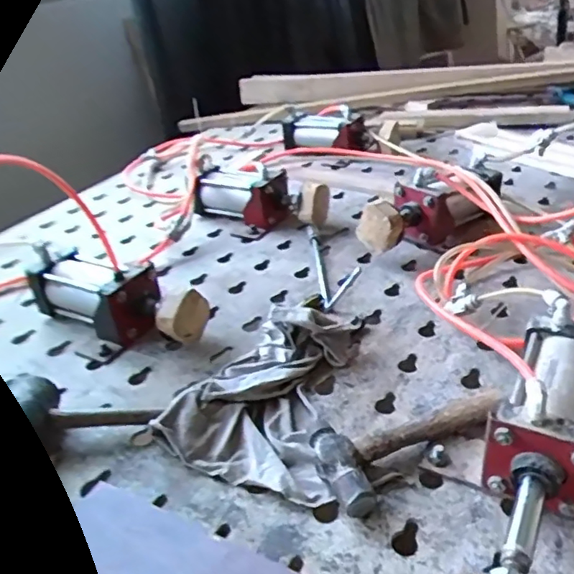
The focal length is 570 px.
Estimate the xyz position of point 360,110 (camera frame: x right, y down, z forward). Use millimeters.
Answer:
(232, -560, 1808)

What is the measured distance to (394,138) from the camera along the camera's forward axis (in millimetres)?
1502

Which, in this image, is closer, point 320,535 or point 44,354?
point 320,535

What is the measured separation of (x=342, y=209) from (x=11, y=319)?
713 millimetres

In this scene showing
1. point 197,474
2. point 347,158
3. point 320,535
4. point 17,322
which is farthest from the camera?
point 347,158

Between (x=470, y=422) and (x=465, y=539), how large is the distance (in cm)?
14.8

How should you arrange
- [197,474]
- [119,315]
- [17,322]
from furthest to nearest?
1. [17,322]
2. [119,315]
3. [197,474]

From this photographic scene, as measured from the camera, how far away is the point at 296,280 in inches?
40.54

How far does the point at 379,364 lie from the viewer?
80.9 cm

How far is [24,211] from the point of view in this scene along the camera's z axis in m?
1.491

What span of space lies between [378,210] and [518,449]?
51.7cm

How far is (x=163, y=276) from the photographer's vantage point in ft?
3.557

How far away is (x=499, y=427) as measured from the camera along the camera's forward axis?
559mm

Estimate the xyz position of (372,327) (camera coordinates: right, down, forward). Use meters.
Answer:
(0.133, 0.062, 0.887)

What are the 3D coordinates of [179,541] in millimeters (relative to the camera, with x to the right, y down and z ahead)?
(-105, 249, 560)

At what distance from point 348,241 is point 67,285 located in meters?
0.531

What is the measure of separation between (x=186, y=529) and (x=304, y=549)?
0.400 feet

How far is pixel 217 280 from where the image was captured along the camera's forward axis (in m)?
1.064

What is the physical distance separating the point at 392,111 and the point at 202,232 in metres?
0.881

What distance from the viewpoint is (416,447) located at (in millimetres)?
666

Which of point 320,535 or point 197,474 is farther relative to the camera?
point 197,474

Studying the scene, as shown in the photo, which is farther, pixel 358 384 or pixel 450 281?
pixel 450 281

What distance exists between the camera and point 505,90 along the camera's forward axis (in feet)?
5.849
